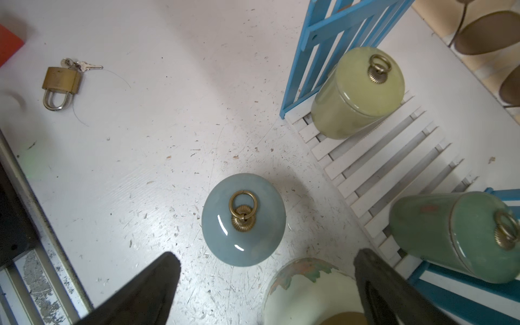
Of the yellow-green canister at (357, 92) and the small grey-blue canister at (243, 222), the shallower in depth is the small grey-blue canister.
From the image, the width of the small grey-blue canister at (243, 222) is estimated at 8 cm.
